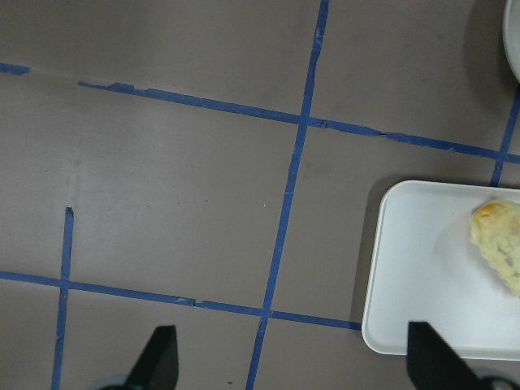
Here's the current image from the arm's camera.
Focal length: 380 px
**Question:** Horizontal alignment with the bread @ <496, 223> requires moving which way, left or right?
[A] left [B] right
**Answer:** B

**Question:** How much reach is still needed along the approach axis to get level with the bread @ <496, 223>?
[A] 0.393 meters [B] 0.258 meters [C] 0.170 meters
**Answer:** B

